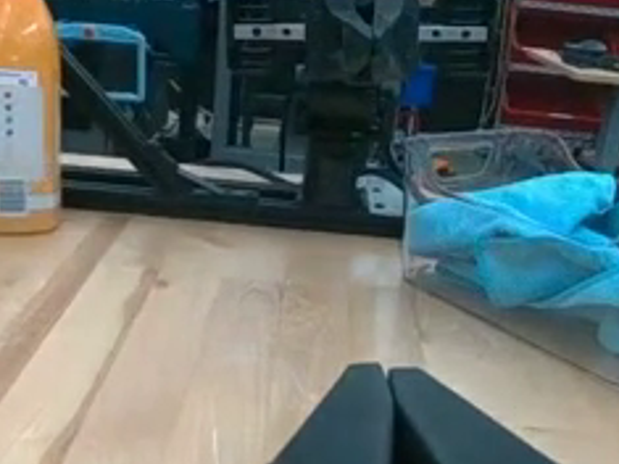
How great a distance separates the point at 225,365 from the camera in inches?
19.94

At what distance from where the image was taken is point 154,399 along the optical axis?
46.0cm

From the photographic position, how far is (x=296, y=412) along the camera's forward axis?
461 mm

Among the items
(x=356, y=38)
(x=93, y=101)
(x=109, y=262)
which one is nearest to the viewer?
(x=356, y=38)

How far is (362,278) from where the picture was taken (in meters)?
0.653

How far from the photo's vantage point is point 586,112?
3515mm

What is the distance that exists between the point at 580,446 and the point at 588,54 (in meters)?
2.939

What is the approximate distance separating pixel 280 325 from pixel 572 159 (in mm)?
311

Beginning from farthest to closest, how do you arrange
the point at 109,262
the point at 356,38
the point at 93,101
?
the point at 93,101 > the point at 109,262 > the point at 356,38

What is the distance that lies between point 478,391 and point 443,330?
81 mm

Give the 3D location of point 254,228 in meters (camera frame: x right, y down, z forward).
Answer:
(-0.047, -0.003, 0.737)

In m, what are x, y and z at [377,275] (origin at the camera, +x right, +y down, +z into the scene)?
(0.053, 0.034, 0.662)

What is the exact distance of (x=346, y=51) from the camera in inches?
22.37

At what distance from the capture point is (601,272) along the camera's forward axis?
1.795ft

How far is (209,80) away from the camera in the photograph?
2.848 meters

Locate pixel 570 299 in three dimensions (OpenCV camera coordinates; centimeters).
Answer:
(16.9, 4.4, 55.2)

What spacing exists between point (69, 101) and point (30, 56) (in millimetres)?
139

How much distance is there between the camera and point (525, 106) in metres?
3.682

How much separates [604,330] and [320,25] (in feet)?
0.904

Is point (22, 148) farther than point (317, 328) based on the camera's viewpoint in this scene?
Yes

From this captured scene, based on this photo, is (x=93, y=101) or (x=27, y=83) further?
(x=93, y=101)

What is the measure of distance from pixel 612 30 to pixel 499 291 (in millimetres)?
3595
